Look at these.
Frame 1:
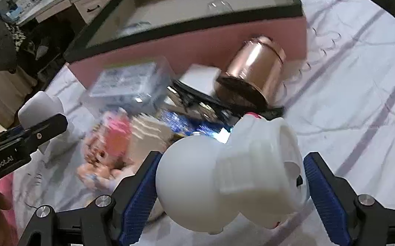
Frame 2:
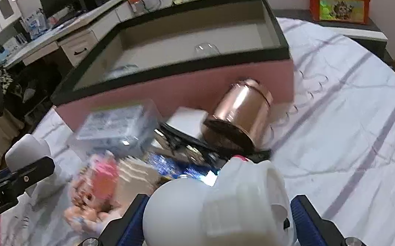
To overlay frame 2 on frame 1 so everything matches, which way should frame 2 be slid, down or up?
Up.
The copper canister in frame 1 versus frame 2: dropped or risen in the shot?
Risen.
